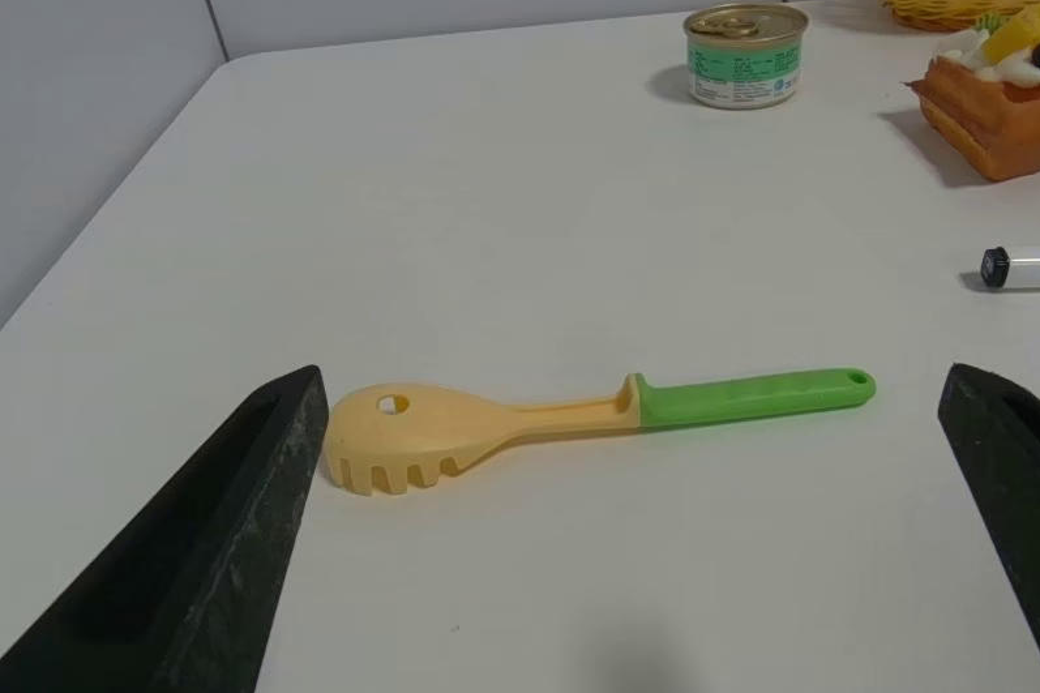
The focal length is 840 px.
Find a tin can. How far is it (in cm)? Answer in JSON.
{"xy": [740, 34], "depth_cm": 45.6}
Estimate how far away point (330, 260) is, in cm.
38.0
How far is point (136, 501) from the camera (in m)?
0.277
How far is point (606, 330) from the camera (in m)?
0.323
